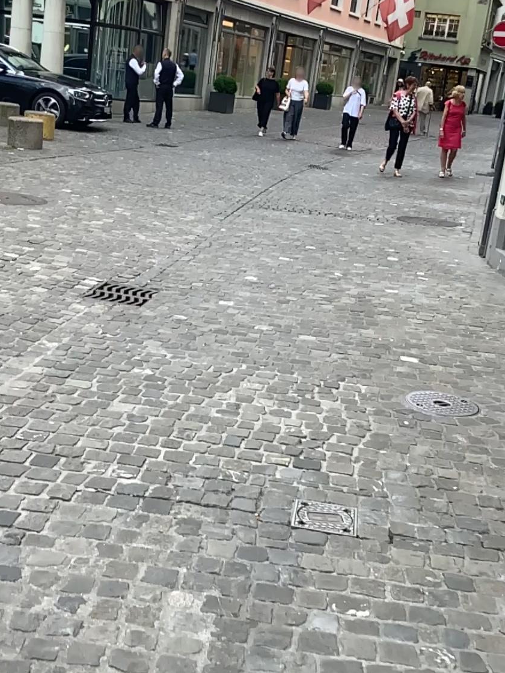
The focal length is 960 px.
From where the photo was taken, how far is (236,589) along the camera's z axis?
2.60 m

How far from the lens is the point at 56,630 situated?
2.30 m

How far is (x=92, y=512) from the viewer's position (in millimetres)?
2948

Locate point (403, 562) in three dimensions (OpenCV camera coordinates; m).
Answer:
(0.45, 0.67, 2.86)

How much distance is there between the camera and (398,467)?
3598mm

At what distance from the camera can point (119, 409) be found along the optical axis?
12.7 feet

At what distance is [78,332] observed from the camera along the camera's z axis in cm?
491

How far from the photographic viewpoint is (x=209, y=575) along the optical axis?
2655 millimetres

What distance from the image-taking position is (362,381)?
4615mm

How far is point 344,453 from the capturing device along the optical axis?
3.68 m
